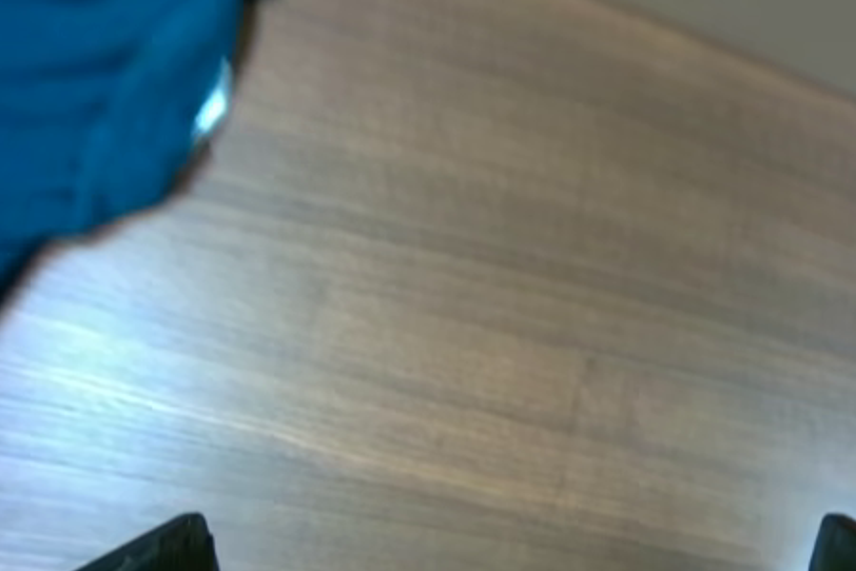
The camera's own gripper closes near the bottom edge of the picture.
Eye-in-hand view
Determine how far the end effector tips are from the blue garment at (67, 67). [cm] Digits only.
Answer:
36.7
